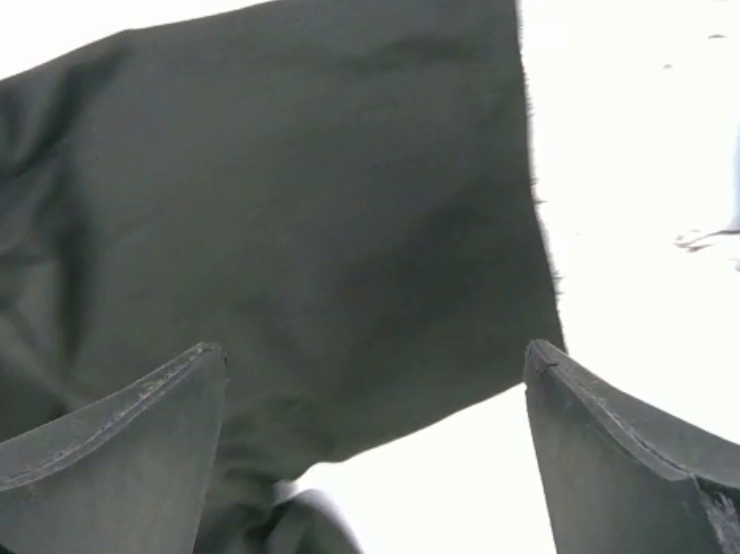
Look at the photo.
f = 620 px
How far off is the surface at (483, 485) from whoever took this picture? 22.3 centimetres.
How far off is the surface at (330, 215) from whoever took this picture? 20.3 centimetres.
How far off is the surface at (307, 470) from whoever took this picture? 22.1 centimetres.
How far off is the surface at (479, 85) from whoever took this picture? 19.0 centimetres.
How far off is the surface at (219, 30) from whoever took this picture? 19.3 centimetres.
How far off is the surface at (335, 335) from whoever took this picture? 21.1 centimetres.
